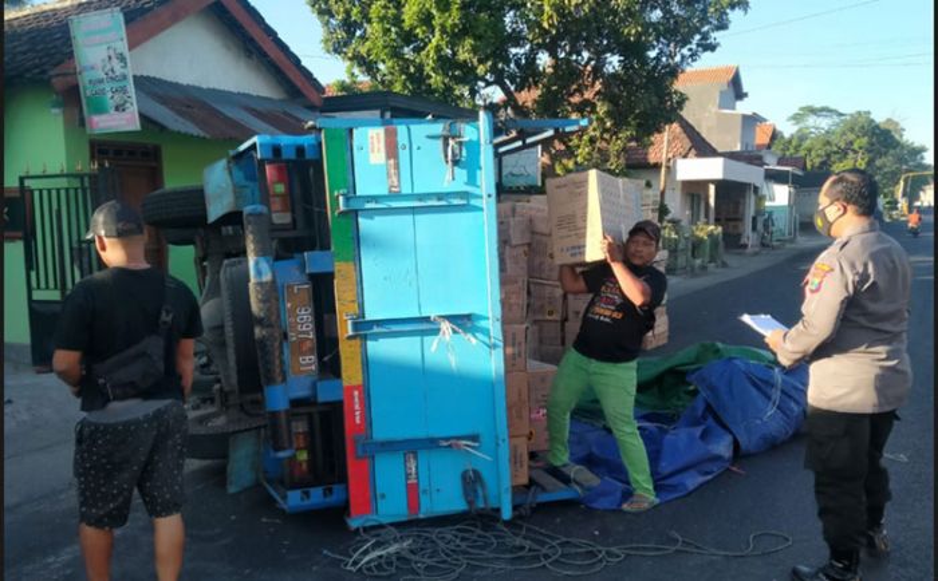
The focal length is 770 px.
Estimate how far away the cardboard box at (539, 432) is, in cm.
481.6
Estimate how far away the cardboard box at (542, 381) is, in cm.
490.2
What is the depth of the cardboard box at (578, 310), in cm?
731.6
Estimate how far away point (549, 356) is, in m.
7.34
